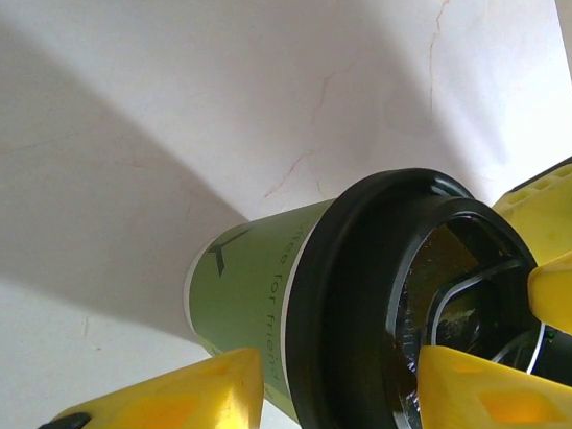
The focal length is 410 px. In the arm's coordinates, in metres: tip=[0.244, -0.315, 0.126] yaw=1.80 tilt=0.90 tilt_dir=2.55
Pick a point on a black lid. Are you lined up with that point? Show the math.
Black lid: at (348, 289)
Spot straight below the gripper: (339, 368)
Gap right in the picture ≈ 0.000 m
Gap up in the picture ≈ 0.017 m
Picture right, in the arm's axes = (cos(yaw), sin(yaw)) = (cos(1.80), sin(1.80)) = (-0.227, 0.974)
Picture up, in the arm's axes = (-sin(yaw), cos(yaw)) = (-0.974, -0.227)
Move = gap right · picture right + gap up · picture up = 0.000 · (-0.227, 0.974) + 0.017 · (-0.974, -0.227) = (-0.017, -0.004) m
New position = tip + move = (0.244, -0.315) + (-0.017, -0.004) = (0.227, -0.319) m
Length of the move = √((-0.017)² + (-0.004)²) = 0.017 m
Lined up (within 0.02 m)? 0.017 < 0.02, so yes
